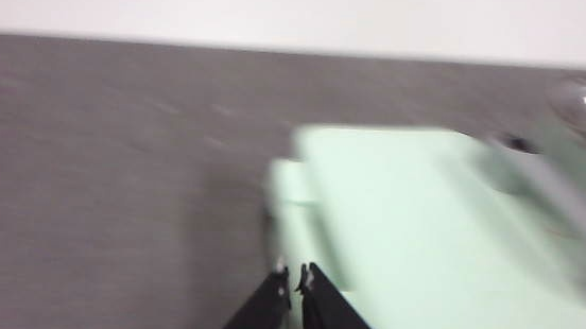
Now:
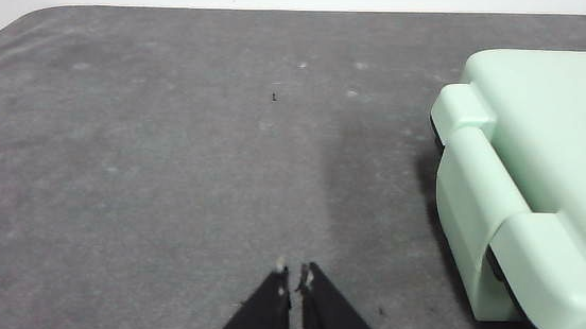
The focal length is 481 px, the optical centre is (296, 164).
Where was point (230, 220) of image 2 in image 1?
[97, 283]
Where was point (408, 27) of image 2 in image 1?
[270, 68]
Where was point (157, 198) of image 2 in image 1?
[25, 265]
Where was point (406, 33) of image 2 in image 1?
[268, 75]
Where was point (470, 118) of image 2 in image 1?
[297, 198]
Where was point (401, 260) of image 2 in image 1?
hidden
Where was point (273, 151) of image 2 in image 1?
[139, 207]
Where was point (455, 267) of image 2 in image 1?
hidden
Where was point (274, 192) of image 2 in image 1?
[139, 251]
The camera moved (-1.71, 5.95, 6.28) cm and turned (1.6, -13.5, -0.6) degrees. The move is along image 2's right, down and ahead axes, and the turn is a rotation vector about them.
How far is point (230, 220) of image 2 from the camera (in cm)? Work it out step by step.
In image 1: (97, 283)
Lens distortion: small
With the camera's turn undone = (97, 283) rotated by (-1.6, 13.5, 0.6) degrees = (218, 288)
Parallax in y = 288 − 220 = 68 px
Pixels from centre = 288 − 164 = 124 px
Depth = (focal length × move down − pixels from centre × move ahead) / parallax = (481 × 5.95 − 124 × 6.28) / 68 = (2861.95 − 778.72) / 68 = 2083.23 / 68 = 30.6 cm
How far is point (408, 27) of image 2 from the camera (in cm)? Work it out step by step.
In image 1: (270, 68)
Lens distortion: small
With the camera's turn undone = (270, 68) rotated by (-1.6, 13.5, 0.6) degrees = (385, 81)
Parallax in y = 81 − 27 = 54 px
Pixels from centre = 81 − 164 = -83 px
Depth = (focal length × move down − pixels from centre × move ahead) / parallax = (481 × 5.95 − (-83) × 6.28) / 54 = (2861.95 − (-521.24)) / 54 = 3383.19 / 54 = 62.7 cm
